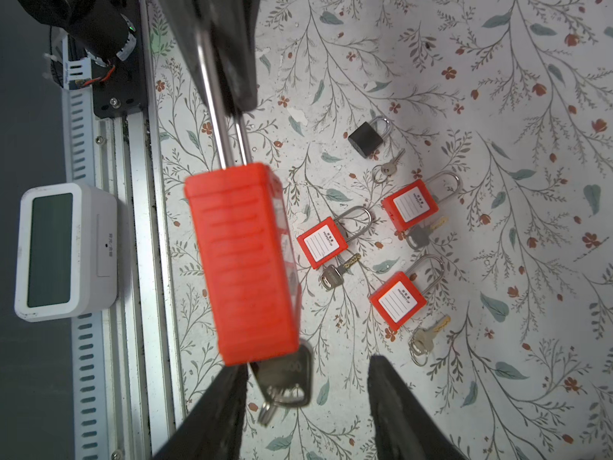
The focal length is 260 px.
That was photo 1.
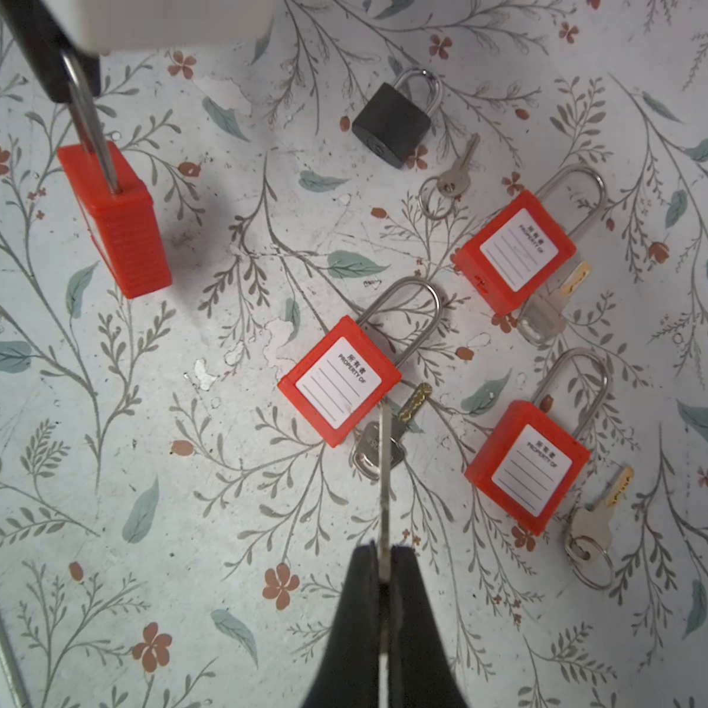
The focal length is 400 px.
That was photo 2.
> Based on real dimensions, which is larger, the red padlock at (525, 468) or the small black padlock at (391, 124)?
red padlock
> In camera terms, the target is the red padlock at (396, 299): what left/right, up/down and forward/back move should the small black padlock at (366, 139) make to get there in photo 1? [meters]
0.023 to the right; 0.166 down; 0.039 back
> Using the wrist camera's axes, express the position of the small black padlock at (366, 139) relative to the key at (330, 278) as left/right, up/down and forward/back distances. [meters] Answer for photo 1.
0.044 to the right; 0.151 up; 0.013 forward
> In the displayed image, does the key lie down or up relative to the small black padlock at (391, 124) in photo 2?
down
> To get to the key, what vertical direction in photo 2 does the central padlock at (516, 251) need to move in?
down
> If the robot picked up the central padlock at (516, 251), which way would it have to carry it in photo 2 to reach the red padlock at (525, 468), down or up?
down
